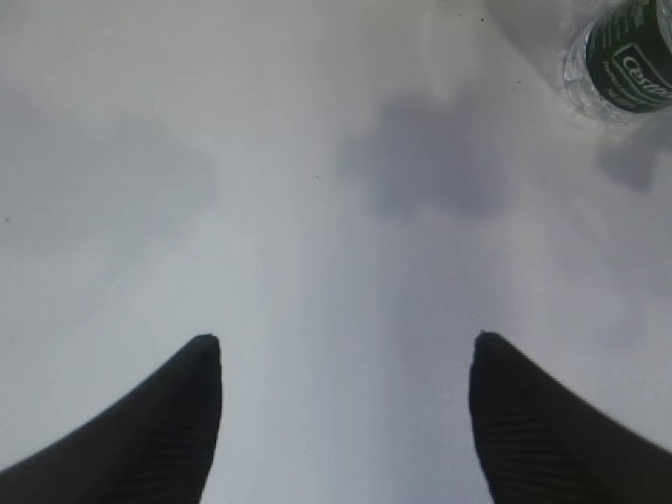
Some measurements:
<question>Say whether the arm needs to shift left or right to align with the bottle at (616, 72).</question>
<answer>right</answer>
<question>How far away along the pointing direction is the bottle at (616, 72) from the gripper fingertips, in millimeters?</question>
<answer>~163 millimeters</answer>
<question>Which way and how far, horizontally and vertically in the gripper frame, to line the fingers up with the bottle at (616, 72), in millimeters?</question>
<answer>132 millimeters right; 55 millimeters up</answer>
